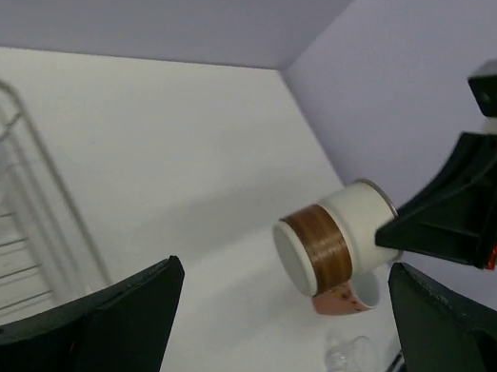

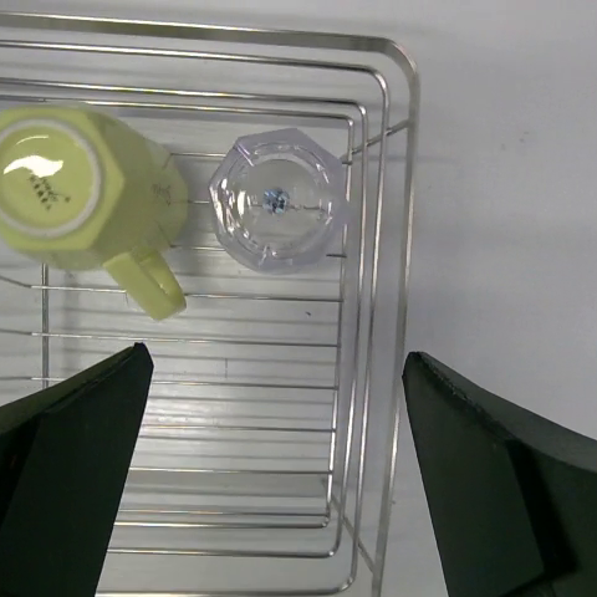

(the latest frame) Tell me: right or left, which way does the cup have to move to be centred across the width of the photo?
right
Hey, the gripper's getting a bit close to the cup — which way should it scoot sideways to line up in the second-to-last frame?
right
